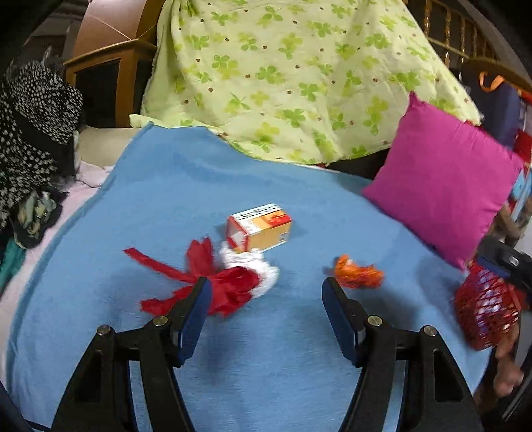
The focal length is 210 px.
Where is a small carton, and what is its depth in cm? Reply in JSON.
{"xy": [261, 227], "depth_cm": 27.1}
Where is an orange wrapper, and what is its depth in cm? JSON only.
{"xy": [357, 274], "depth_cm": 25.4}
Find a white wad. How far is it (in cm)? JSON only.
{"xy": [256, 266], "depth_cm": 20.7}
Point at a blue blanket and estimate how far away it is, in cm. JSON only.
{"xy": [186, 185], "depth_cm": 41.3}
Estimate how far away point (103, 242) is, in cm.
23.8
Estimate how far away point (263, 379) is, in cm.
15.4
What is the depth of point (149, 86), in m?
0.647
